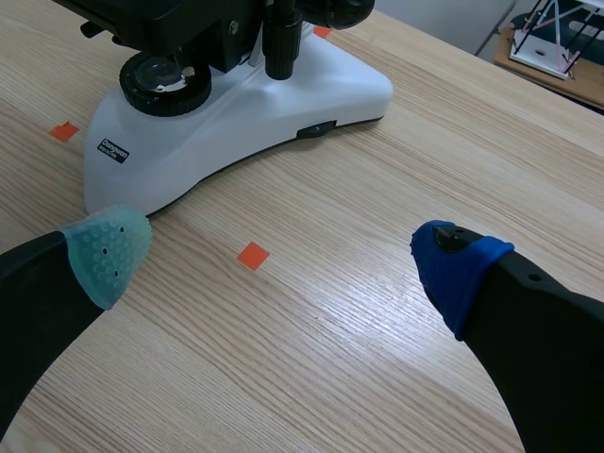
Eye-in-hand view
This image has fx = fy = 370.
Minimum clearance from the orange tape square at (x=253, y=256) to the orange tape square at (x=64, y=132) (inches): 8
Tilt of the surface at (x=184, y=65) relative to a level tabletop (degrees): 6
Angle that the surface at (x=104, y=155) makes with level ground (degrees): 21
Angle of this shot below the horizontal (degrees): 61
